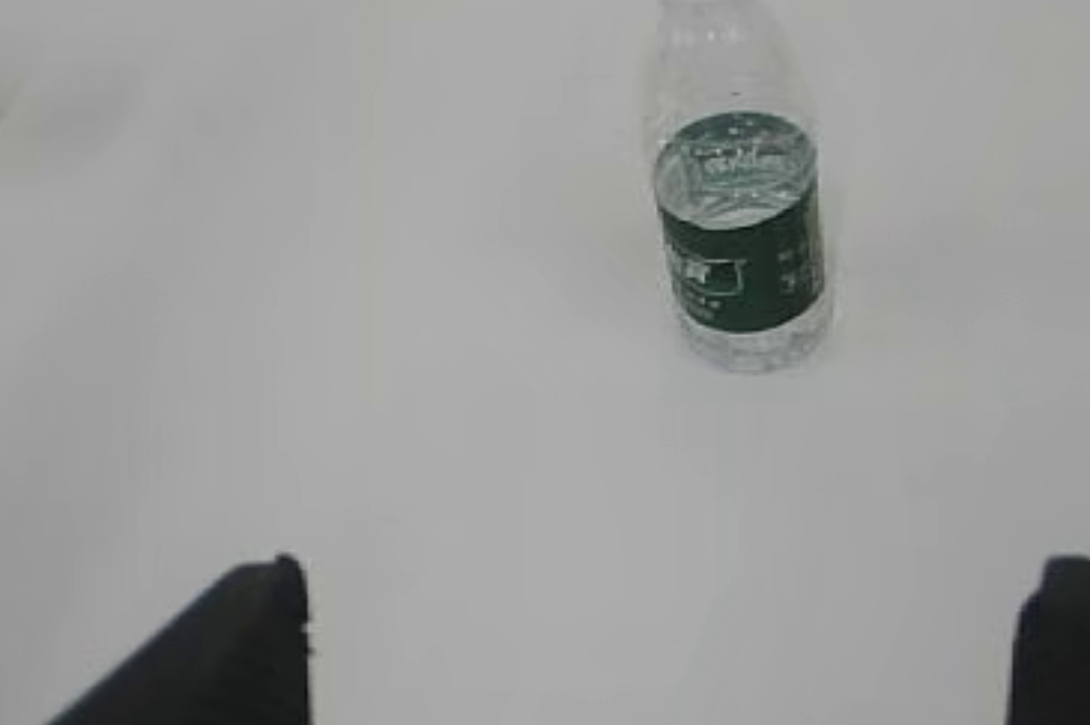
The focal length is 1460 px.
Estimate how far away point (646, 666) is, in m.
0.471
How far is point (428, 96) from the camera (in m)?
0.683
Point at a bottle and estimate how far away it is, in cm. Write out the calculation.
Pixel: (733, 123)
Opposite edges: (645, 150), (815, 132)
Span in pixels = sqrt((815 - 645)^2 + (150 - 132)^2) = 171 px
Physical span ≈ 5.7 cm
Distance from the camera = focal length * physical span / span in pixels = 1460 * 5.7 / 171 = 48.7 cm
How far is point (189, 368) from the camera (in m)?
0.578
